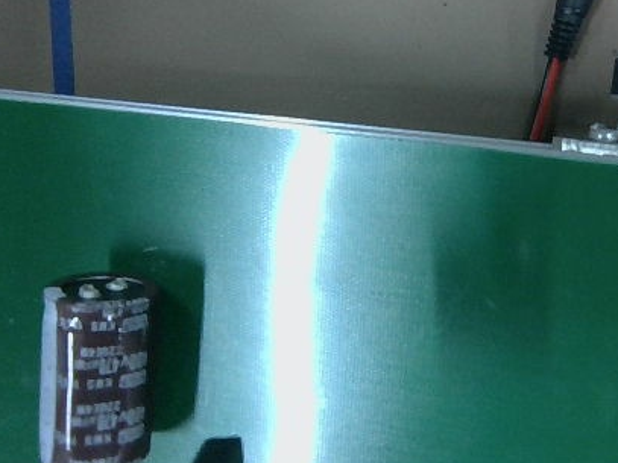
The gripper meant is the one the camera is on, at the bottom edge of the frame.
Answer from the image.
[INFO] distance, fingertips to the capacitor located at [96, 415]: 105 mm.
